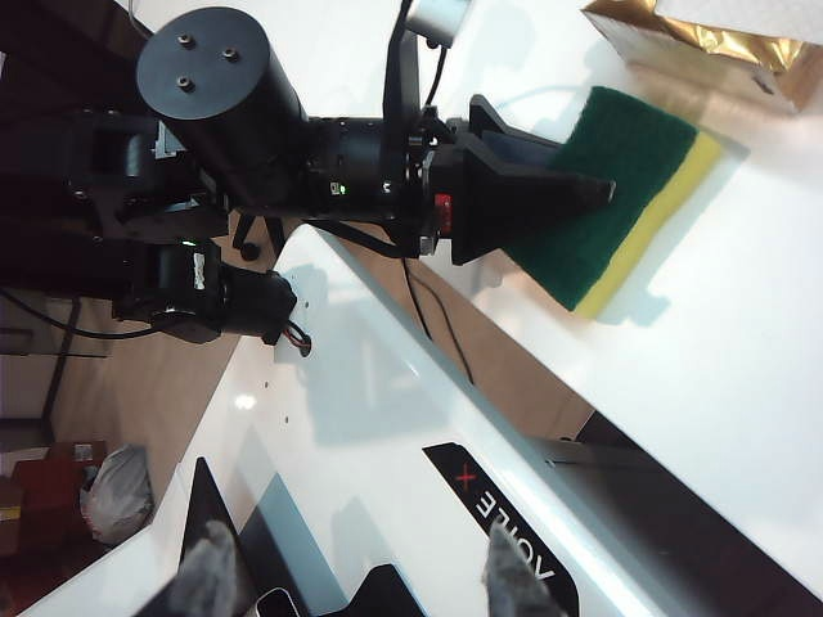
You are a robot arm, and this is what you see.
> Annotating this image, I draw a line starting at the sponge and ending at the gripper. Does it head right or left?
left
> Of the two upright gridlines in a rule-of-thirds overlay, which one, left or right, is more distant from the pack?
left
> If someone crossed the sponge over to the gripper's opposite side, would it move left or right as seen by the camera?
left
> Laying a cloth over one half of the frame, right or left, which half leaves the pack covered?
right
